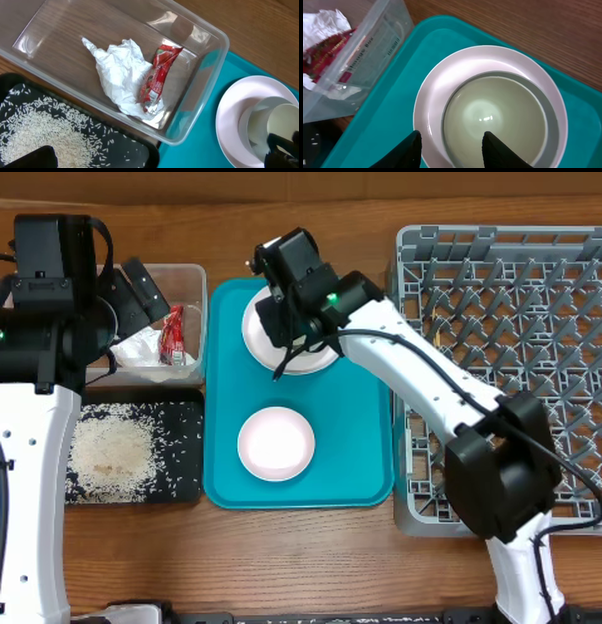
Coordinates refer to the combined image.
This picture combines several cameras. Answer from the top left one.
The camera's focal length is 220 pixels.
Q: Kindly provide the distance between the black tray @ (128,162) and the point at (43,161).
A. 299 millimeters B. 153 millimeters
A: A
Q: Say which is more distant from the camera: the point at (43,161) or the black tray @ (128,162).
A. the black tray @ (128,162) B. the point at (43,161)
A: A
Q: More than 460 millimeters between the camera and the white tissue @ (118,71)?
A. Yes B. No
A: B
Q: Estimate how far from the lens the point at (189,26) is.
A. 574 millimeters B. 1623 millimeters C. 341 millimeters D. 965 millimeters
A: C
Q: What's the depth to the point at (136,138)?
A. 570 millimeters B. 246 millimeters C. 869 millimeters D. 374 millimeters
A: D
Q: What's the spatial distance between the white tissue @ (118,71) and the point at (79,147)?
A. 73 millimeters B. 140 millimeters
A: B
